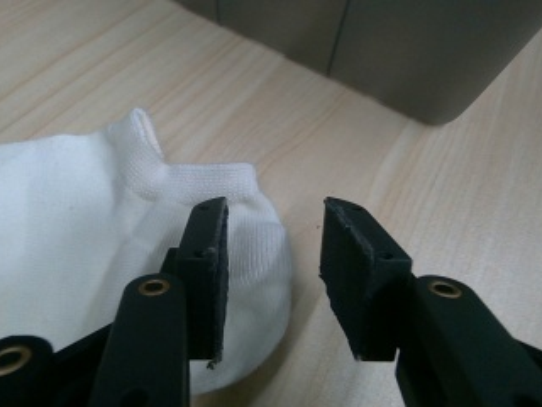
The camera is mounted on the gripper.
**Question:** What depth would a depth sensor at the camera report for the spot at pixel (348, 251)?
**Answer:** Estimated at 8.3 cm.

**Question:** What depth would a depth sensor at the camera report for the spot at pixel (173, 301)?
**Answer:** Estimated at 6.2 cm.

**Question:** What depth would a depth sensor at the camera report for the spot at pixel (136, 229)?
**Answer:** Estimated at 11.6 cm.

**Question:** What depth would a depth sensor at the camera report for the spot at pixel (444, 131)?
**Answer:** Estimated at 15.6 cm.

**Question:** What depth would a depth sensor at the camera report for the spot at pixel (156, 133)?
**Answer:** Estimated at 13.8 cm.

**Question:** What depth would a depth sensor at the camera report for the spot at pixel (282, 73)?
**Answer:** Estimated at 16.1 cm.

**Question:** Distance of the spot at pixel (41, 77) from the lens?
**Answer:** Somewhere near 14.5 cm.

